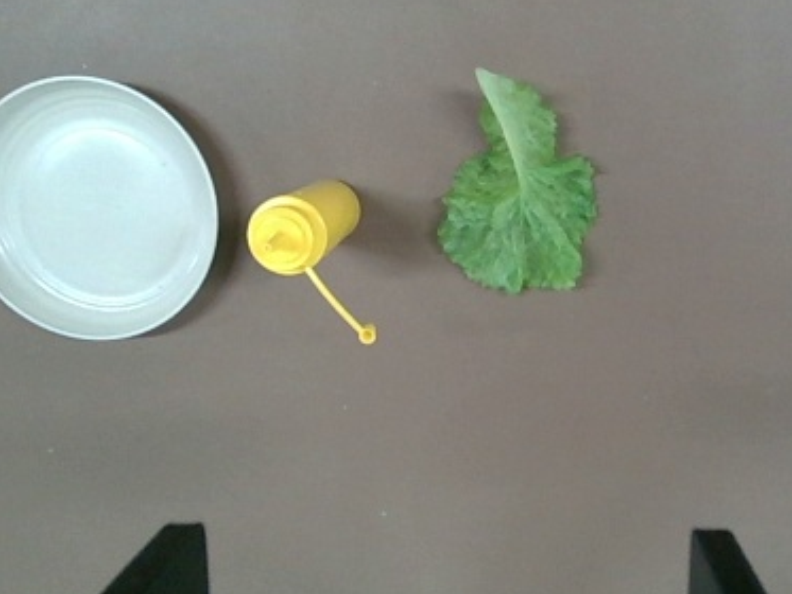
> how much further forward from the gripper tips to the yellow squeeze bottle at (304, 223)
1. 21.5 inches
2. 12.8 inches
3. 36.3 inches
2
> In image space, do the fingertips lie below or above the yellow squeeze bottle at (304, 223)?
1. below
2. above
1
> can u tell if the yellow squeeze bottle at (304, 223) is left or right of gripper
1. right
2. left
2
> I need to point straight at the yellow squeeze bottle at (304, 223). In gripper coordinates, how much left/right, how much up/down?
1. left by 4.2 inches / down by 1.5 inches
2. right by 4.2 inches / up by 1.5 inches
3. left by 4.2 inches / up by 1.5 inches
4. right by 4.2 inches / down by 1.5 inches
3
